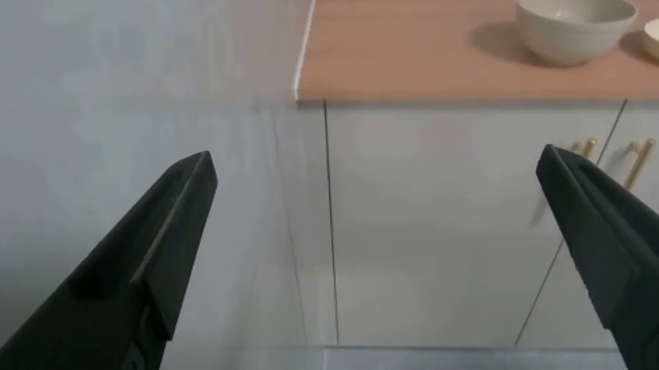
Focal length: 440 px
How far away does pixel [290, 195] sit from the point where this was shot?
A: 367 millimetres
B: 261 millimetres
C: 514 millimetres
D: 721 millimetres
Answer: C
At what distance from the camera does pixel [493, 221] appear?
A: 700 millimetres
B: 1034 millimetres
Answer: A
Please tell me the depth of pixel [271, 222] as seen from the camera.
A: 426 millimetres
B: 257 millimetres
C: 155 millimetres
Answer: A
